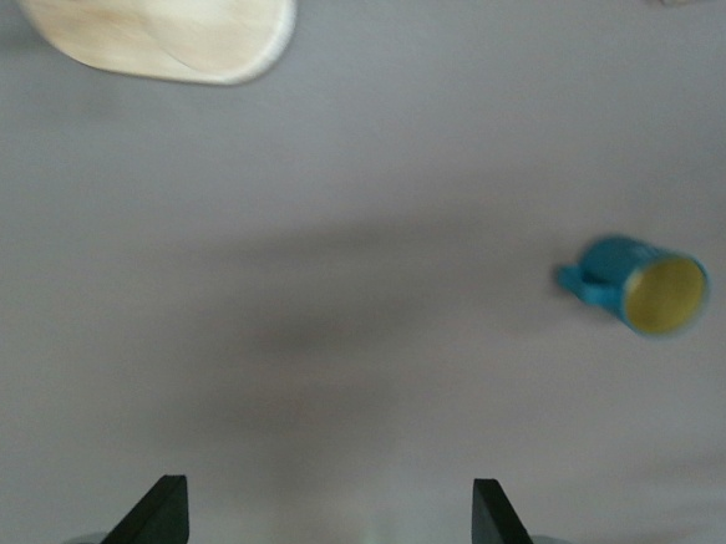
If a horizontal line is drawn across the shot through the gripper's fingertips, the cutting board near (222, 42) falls above it.
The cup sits 0.408 m from the gripper's fingertips.
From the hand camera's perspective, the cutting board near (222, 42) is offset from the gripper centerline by 0.261 m up.
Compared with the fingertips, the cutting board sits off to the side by 0.109 m left.
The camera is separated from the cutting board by 0.406 m.
